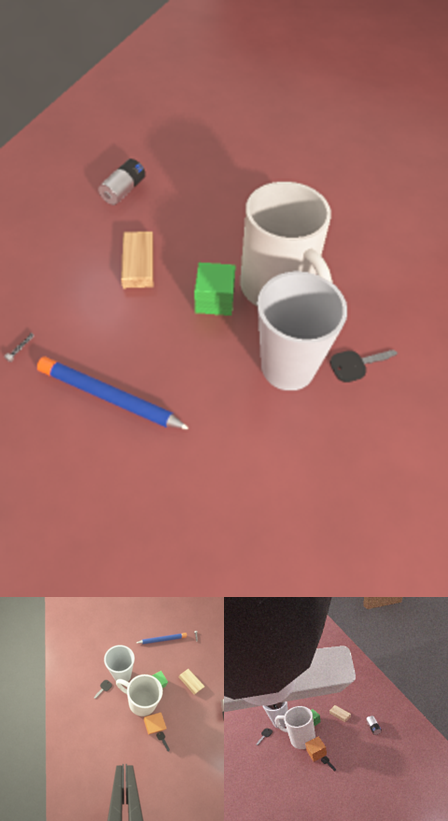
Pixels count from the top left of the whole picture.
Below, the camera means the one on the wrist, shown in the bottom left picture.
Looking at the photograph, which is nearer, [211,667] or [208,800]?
[208,800]

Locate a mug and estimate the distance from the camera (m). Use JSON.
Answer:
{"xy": [142, 693], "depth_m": 0.394}

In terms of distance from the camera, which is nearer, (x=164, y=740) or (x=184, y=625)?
(x=164, y=740)

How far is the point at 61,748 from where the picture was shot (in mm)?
399

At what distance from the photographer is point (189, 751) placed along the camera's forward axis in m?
0.352

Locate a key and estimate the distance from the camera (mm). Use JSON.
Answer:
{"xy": [162, 738], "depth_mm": 364}

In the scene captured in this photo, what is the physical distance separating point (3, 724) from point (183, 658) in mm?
1418

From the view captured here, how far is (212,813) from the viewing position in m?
0.318

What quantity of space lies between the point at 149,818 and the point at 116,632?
1.580 ft

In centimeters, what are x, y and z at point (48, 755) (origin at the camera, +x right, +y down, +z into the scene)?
(-15.8, 11.7, 40.0)

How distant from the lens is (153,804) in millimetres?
340

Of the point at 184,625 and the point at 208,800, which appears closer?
the point at 208,800

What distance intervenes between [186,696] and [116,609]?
1.096 ft

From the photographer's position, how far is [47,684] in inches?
17.50

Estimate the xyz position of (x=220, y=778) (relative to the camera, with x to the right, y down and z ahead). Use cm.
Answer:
(24.4, 15.5, 33.0)

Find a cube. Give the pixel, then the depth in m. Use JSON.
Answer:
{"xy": [161, 678], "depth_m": 0.365}

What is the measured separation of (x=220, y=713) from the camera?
35.9 centimetres

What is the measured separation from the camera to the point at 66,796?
37.3 centimetres

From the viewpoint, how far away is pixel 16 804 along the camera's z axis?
116.0 centimetres

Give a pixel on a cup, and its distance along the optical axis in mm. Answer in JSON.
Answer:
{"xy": [120, 662], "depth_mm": 394}

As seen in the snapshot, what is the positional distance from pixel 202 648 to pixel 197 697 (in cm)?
14.2

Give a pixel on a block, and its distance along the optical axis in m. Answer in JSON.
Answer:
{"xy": [154, 723], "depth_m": 0.340}
